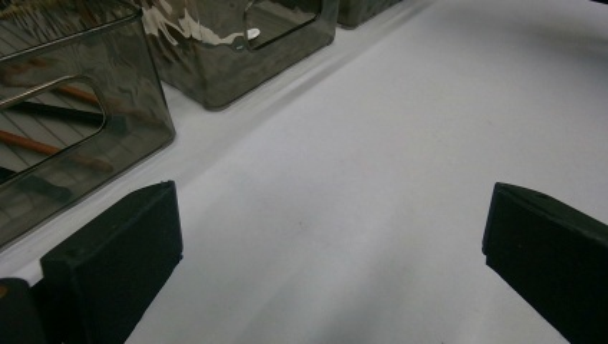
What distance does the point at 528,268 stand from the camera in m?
0.072

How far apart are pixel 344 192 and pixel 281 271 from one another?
58mm

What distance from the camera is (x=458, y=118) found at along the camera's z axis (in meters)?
0.230

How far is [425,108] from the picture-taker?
23.5cm

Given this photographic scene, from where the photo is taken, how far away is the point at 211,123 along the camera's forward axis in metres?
0.209

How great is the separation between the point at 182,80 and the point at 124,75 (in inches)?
2.73

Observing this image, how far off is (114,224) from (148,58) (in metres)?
0.120

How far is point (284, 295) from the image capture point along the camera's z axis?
0.138 metres

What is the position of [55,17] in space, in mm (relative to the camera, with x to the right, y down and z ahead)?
(-174, -108, 216)

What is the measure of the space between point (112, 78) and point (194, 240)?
86 mm

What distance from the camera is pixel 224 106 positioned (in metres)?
0.217

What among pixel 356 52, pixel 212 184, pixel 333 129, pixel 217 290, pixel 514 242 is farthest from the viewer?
pixel 356 52

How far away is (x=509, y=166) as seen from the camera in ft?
0.657

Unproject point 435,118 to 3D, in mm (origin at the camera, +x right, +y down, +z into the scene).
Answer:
(96, -40, 228)

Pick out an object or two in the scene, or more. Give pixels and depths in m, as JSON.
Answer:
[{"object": "sticks", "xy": [43, 146], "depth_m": 0.176}]

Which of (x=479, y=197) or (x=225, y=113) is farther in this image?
(x=225, y=113)

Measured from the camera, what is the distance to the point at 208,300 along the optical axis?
135 millimetres
